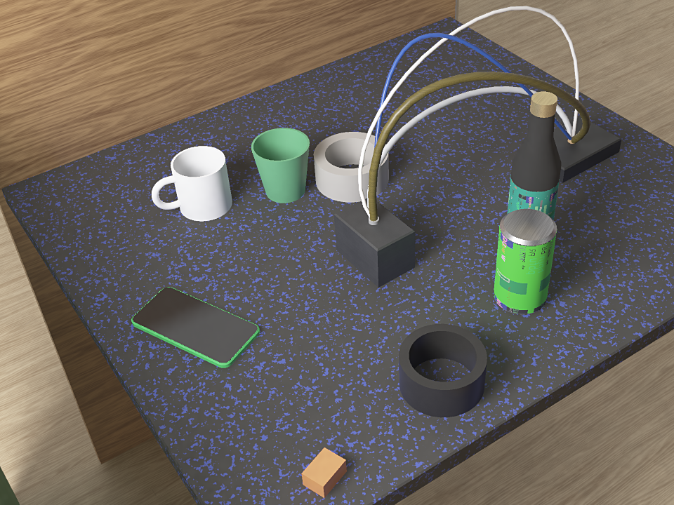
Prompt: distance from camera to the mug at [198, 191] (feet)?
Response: 4.1 feet

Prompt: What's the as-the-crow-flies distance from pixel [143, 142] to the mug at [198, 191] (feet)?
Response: 0.8 feet

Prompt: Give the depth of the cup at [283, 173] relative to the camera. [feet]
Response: 4.1 feet

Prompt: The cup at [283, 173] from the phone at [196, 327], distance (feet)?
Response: 0.9 feet

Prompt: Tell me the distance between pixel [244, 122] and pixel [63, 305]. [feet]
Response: 1.5 feet

